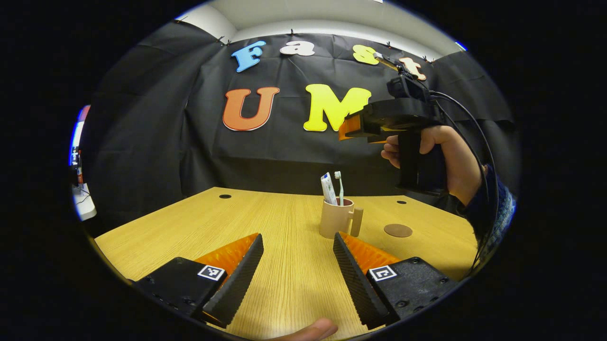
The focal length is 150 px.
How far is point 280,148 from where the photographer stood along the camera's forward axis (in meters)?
0.66

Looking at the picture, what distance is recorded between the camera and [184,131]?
58.0cm

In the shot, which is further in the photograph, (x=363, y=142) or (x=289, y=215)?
(x=363, y=142)

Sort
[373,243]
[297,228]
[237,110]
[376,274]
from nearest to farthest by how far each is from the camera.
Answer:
[376,274], [373,243], [297,228], [237,110]

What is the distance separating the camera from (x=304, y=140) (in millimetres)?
664

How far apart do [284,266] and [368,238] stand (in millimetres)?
209

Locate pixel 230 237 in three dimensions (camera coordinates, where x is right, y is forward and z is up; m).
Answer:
(-0.146, 0.263, -0.149)

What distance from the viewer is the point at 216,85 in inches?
23.90

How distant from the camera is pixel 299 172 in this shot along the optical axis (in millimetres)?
674

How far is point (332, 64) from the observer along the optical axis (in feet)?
2.13

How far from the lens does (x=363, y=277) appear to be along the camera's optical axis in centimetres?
6.5

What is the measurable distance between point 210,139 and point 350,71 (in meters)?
0.88

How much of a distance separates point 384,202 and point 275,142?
1.903 ft

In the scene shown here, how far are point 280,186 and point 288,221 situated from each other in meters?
0.32

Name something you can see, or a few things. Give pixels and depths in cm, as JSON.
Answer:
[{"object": "coaster", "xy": [398, 231], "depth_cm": 32.3}, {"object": "wooden desktop", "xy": [189, 232], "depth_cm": 23.7}]

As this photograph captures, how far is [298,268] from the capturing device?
0.20 m

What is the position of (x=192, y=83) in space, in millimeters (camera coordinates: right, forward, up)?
(-608, 525, 568)

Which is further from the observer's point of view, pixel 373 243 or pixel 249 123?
pixel 249 123
